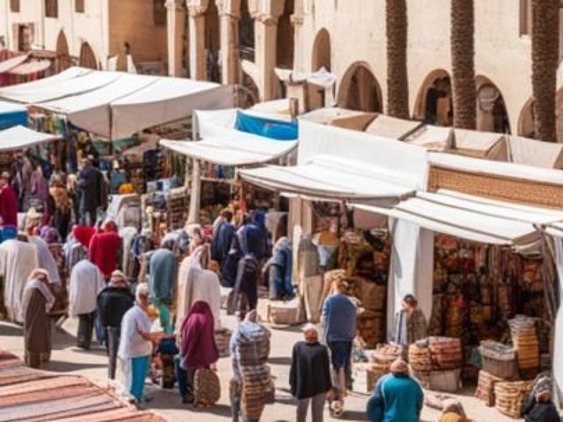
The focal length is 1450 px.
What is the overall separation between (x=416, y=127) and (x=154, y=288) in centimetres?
378

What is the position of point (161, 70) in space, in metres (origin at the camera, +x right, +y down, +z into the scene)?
(-3.18, -3.76, 38.49)

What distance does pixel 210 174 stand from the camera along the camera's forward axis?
20971 millimetres

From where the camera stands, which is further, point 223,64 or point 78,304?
point 223,64

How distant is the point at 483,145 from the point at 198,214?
5.64m

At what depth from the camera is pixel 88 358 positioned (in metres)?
14.9

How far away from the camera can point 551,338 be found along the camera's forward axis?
1319cm

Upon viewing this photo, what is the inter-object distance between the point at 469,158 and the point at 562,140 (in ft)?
35.4

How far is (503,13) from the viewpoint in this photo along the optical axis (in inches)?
961

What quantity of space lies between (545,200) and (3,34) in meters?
34.7

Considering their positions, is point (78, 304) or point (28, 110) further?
point (28, 110)

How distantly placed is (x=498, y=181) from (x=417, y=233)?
111 cm

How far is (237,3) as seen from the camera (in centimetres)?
3397

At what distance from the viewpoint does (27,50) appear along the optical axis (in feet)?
144

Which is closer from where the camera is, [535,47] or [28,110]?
[535,47]

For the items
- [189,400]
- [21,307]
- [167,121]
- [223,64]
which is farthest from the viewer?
[223,64]

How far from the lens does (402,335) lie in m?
13.9

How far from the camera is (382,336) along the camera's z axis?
15.4m

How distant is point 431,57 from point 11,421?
1542 cm

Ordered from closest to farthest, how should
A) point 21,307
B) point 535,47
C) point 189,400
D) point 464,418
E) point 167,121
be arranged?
point 464,418
point 189,400
point 21,307
point 535,47
point 167,121

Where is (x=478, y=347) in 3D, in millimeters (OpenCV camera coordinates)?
(1866, 1305, 13962)

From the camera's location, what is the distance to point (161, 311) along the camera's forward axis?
49.9ft

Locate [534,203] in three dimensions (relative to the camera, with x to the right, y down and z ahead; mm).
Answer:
(2234, -63, 13150)
